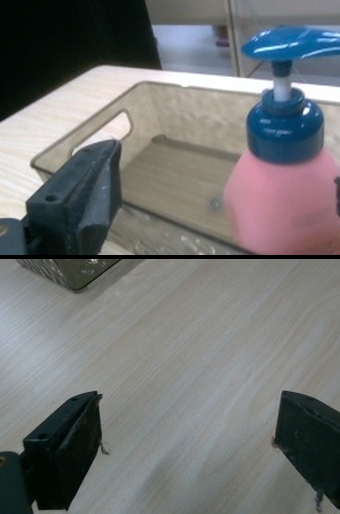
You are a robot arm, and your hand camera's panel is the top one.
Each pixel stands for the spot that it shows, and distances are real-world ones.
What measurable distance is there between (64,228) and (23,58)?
46.76 inches

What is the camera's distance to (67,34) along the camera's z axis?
129.2 centimetres

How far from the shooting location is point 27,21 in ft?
3.706

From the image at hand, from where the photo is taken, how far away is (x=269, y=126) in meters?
0.144

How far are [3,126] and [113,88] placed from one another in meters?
0.185

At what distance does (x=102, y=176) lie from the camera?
0.285 feet

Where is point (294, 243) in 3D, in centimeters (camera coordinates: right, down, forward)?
(6.2, 5.8, 15.2)

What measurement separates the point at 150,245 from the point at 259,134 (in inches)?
5.09

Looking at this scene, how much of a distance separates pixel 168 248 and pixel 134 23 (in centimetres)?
123.7

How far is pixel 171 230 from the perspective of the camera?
0.632 feet

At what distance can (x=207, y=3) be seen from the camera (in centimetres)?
166.9

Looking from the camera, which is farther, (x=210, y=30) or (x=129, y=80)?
(x=210, y=30)

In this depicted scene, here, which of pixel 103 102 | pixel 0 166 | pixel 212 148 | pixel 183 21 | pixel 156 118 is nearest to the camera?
pixel 212 148

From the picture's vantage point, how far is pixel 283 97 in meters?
0.142

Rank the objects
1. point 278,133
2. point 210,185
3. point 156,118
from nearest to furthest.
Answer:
point 278,133, point 210,185, point 156,118

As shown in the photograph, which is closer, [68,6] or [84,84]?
[84,84]

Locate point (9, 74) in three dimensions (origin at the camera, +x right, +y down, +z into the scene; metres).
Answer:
(-0.516, -0.171, 1.091)

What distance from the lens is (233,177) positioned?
17.9cm

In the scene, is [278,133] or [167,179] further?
[167,179]

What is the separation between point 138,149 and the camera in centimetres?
38.1

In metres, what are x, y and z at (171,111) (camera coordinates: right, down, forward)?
(0.003, -0.018, 0.365)

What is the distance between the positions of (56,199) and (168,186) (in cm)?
26.1

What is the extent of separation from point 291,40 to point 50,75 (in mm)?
1230
